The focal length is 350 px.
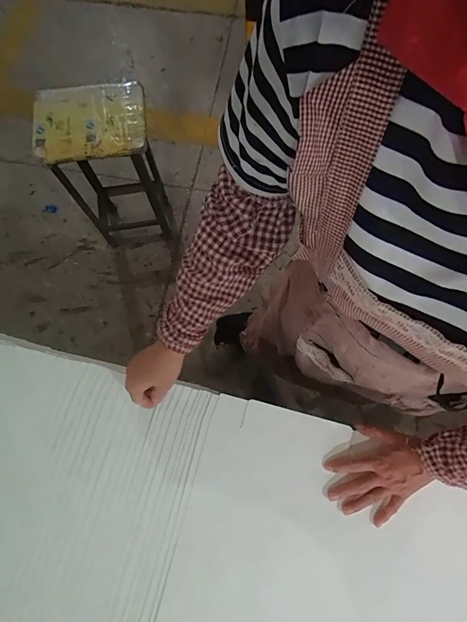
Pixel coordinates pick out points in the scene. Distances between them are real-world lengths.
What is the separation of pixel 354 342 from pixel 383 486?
251 millimetres

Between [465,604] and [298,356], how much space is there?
425 mm

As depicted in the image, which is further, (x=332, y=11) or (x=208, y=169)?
(x=208, y=169)

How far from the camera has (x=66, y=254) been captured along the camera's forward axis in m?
1.523

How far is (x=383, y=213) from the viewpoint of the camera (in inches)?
9.10

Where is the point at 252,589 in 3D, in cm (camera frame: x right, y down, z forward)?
(3.0, 44.2, 55.4)

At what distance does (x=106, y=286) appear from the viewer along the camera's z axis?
4.731 feet

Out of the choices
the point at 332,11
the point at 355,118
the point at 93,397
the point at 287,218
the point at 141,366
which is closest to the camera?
the point at 332,11

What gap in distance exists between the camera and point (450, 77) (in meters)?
0.153

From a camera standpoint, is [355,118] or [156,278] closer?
[355,118]

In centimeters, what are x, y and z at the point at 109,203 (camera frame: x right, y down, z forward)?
(-52.2, -45.0, 146.5)

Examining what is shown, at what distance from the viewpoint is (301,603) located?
540mm

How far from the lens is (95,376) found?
593 millimetres

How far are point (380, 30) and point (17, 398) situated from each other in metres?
0.660

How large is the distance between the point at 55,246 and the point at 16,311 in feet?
1.061

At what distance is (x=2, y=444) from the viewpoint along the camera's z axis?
584 mm

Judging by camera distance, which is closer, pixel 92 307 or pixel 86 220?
pixel 92 307

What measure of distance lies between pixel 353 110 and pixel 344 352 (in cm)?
34.7

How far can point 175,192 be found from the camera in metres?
1.544

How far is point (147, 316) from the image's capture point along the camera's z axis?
1427 mm

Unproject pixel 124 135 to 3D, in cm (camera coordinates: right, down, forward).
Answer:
(-29.9, -48.1, 95.8)

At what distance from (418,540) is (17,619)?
61.0 centimetres

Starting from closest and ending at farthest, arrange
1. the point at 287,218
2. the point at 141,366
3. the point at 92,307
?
1. the point at 287,218
2. the point at 141,366
3. the point at 92,307
